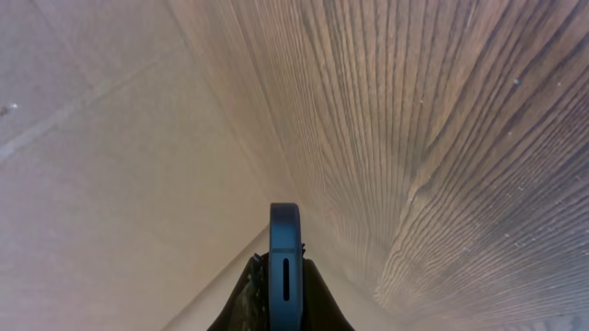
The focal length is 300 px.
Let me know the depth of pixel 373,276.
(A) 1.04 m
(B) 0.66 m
(B) 0.66 m
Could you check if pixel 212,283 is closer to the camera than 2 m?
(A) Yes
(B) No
(A) Yes
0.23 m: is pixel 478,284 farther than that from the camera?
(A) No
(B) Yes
(B) Yes
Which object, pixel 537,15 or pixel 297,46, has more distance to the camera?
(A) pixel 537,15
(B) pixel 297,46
(B) pixel 297,46
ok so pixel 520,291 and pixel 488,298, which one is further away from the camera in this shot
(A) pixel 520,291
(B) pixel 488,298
(B) pixel 488,298
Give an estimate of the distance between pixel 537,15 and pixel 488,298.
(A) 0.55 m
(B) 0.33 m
(B) 0.33 m
